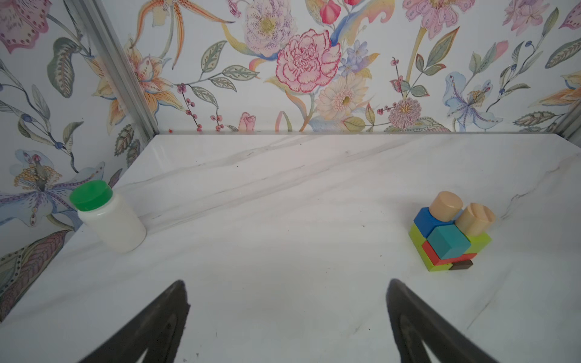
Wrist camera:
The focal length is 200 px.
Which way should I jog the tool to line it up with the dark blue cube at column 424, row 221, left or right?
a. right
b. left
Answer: a
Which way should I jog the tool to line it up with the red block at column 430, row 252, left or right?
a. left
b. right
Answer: b
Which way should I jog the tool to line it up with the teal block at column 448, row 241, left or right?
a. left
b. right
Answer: b
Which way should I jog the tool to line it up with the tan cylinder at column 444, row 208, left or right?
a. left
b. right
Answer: b
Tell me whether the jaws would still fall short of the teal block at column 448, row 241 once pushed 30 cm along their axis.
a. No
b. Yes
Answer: a
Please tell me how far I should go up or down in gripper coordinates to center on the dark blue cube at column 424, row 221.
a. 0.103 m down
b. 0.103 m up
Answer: a
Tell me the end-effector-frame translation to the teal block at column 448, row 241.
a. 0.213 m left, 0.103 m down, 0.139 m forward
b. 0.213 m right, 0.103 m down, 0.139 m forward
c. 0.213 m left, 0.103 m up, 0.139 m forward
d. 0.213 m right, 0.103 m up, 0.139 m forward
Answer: b
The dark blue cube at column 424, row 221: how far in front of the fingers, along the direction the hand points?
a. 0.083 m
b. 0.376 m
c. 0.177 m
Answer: c
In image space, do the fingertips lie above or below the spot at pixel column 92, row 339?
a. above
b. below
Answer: a
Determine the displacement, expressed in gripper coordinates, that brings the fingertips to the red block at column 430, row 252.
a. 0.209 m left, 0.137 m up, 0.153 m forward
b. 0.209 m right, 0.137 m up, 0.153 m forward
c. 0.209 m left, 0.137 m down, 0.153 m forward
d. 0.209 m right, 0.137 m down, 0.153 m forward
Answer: d
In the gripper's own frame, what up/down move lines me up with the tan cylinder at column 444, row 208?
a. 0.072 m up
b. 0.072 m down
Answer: b
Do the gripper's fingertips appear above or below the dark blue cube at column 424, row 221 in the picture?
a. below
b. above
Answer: a
